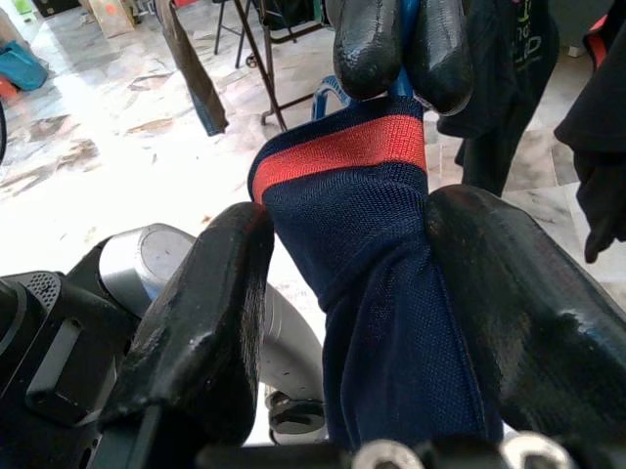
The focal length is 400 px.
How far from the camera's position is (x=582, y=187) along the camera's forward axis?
708 millimetres

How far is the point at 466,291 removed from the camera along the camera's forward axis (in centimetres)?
7.4

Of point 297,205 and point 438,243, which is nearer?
point 438,243

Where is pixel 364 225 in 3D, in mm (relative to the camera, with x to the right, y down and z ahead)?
(13, -1, 105)

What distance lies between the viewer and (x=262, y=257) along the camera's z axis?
0.268ft

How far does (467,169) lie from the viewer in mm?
926

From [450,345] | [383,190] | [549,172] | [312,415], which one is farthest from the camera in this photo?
[549,172]

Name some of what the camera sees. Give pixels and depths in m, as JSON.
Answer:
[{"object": "bunched navy cloth", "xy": [371, 244], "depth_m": 0.102}]

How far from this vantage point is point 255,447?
0.054m

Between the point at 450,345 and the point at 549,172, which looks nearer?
the point at 450,345

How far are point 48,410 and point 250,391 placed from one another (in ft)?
0.681

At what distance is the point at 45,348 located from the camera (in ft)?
0.720

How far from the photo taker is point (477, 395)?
0.079 m

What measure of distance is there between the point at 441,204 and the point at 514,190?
3.431 feet

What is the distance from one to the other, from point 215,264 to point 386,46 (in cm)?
6.2

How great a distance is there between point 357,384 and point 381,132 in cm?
7.0

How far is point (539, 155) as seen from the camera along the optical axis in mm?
1058

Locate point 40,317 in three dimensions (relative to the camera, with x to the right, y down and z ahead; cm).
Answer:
(-16.4, 5.3, 22.8)
